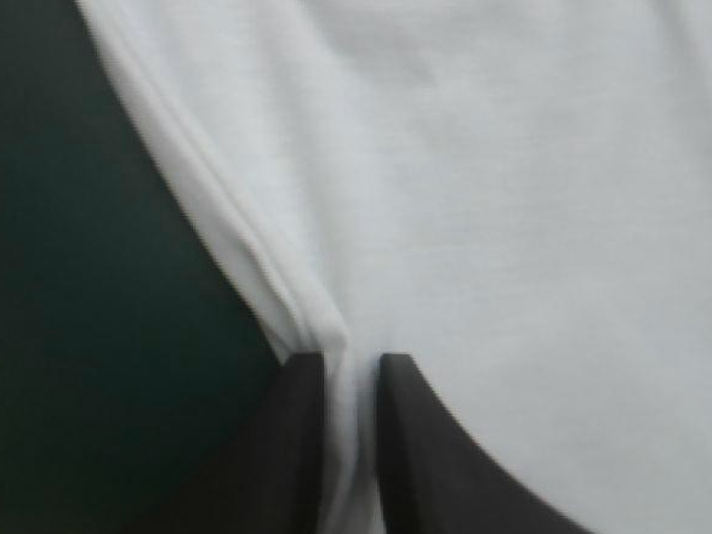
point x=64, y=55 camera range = 112mm.
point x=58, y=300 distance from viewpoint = 109mm.
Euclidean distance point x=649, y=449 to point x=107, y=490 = 106mm.
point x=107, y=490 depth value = 110mm.
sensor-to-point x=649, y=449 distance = 126mm.
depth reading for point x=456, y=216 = 128mm.
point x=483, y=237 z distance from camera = 129mm.
